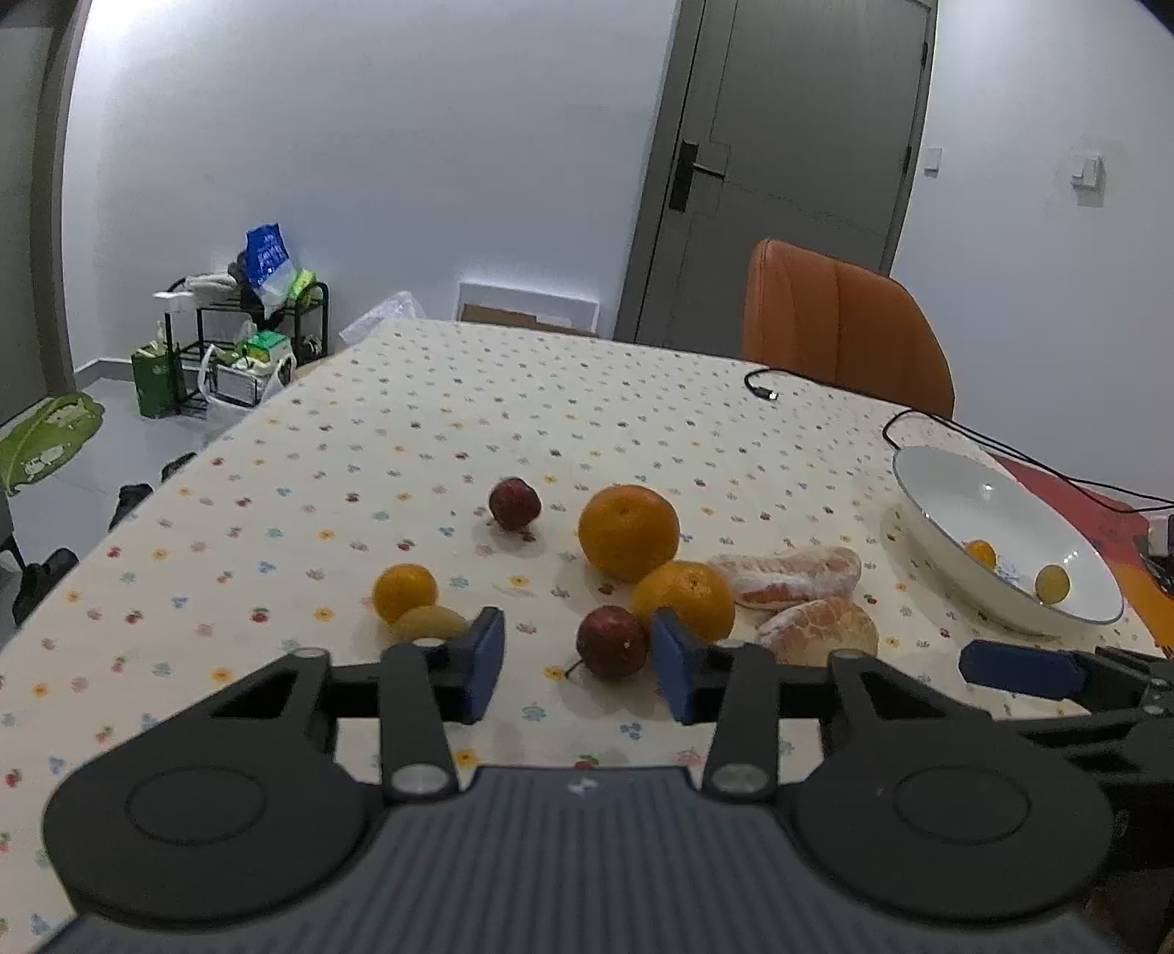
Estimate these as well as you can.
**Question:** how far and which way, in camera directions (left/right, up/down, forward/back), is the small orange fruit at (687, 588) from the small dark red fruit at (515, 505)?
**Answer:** right: 6.7 centimeters / down: 2.8 centimeters / back: 5.7 centimeters

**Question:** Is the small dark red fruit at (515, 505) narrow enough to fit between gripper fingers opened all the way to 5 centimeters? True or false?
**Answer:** true

